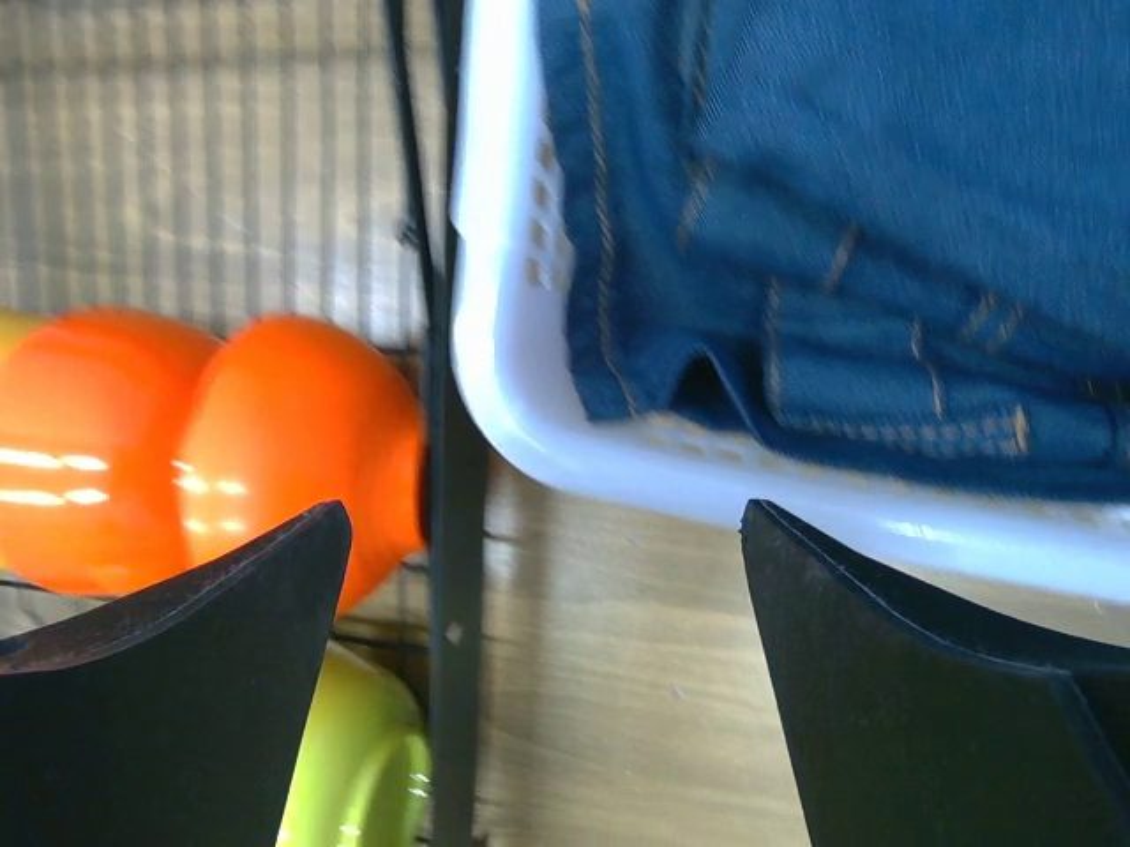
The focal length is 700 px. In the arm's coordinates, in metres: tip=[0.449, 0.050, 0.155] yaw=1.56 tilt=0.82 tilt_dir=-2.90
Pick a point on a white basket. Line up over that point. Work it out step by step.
White basket: at (668, 466)
Spot straight below the gripper: (577, 493)
Gap right in the picture ~ 0.024 m
Gap up in the picture ~ 0.007 m
Picture right, in the arm's axes = (cos(yaw), sin(yaw)) = (cos(1.56), sin(1.56)) = (0.011, 1.000)
Picture up, in the arm's axes = (-sin(yaw), cos(yaw)) = (-1.000, 0.011)
Move = gap right * picture right + gap up * picture up = 0.024 * (0.011, 1.000) + 0.007 * (-1.000, 0.011) = (-0.007, 0.024) m
Goal = tip + move = (0.449, 0.050) + (-0.007, 0.024) = (0.442, 0.074) m
Distance to move = sqrt((-0.007)**2 + 0.024**2) = 0.025 m
Lined up to begin with (within 0.02 m)? 0.025 >= 0.02, so no
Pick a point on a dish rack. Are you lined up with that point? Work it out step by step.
Dish rack: at (218, 163)
Spot straight below the gripper: (577, 493)
Gap right in the picture ~ -0.188 m
Gap up in the picture ~ 0.126 m
Picture right, in the arm's axes = (cos(yaw), sin(yaw)) = (cos(1.56), sin(1.56)) = (0.011, 1.000)
Picture up, in the arm's axes = (-sin(yaw), cos(yaw)) = (-1.000, 0.011)
Move = gap right * picture right + gap up * picture up = -0.188 * (0.011, 1.000) + 0.126 * (-1.000, 0.011) = (-0.128, -0.187) m
Goal = tip + move = (0.449, 0.050) + (-0.128, -0.187) = (0.321, -0.137) m
Distance to move = sqrt((-0.128)**2 + (-0.187)**2) = 0.227 m
Lined up (within 0.02 m)? 0.227 >= 0.02, so no
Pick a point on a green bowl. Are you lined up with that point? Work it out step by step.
Green bowl: at (359, 784)
Spot straight below the gripper: (577, 493)
Gap right in the picture ~ -0.086 m
Gap up in the picture ~ -0.110 m
Picture right, in the arm's axes = (cos(yaw), sin(yaw)) = (cos(1.56), sin(1.56)) = (0.011, 1.000)
Picture up, in the arm's axes = (-sin(yaw), cos(yaw)) = (-1.000, 0.011)
Move = gap right * picture right + gap up * picture up = -0.086 * (0.011, 1.000) + (-0.110) * (-1.000, 0.011) = (0.109, -0.087) m
Goal = tip + move = (0.449, 0.050) + (0.109, -0.087) = (0.558, -0.037) m
Distance to move = sqrt(0.109**2 + (-0.087)**2) = 0.139 m
Lined up (within 0.02 m)? 0.139 >= 0.02, so no
